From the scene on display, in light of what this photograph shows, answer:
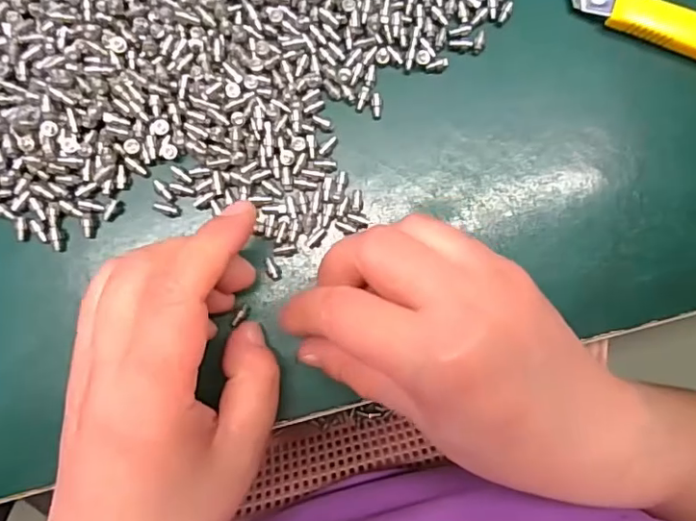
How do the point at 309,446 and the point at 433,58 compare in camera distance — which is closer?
the point at 433,58

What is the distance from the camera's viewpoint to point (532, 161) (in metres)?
0.239

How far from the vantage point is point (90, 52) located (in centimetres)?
22.9

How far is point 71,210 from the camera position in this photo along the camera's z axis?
0.758 ft

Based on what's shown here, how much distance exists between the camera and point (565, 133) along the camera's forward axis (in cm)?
24.0

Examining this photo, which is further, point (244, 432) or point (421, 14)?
point (421, 14)

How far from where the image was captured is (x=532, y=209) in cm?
23.7

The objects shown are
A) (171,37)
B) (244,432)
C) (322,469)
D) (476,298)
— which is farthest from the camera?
(322,469)

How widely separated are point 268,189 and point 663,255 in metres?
0.178

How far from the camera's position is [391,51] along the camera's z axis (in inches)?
9.27

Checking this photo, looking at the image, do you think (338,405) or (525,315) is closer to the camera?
(525,315)

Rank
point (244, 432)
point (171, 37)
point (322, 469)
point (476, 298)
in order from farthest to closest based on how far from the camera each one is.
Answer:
point (322, 469), point (171, 37), point (244, 432), point (476, 298)

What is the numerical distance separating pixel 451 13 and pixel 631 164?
0.343ft

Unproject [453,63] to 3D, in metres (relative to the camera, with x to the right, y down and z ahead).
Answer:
(0.048, -0.088, 0.241)

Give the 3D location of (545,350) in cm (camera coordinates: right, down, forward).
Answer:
(6.8, 3.1, 18.3)

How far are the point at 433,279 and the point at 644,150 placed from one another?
130 millimetres

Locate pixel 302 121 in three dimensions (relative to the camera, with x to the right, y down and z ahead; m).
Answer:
(-0.019, -0.059, 0.233)

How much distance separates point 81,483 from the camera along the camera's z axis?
0.607 ft

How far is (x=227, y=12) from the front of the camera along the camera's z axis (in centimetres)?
23.3

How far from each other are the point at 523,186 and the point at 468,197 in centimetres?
2.5

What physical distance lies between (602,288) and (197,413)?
17.6 centimetres

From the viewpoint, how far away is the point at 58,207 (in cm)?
23.1

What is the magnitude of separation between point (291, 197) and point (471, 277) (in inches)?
3.48
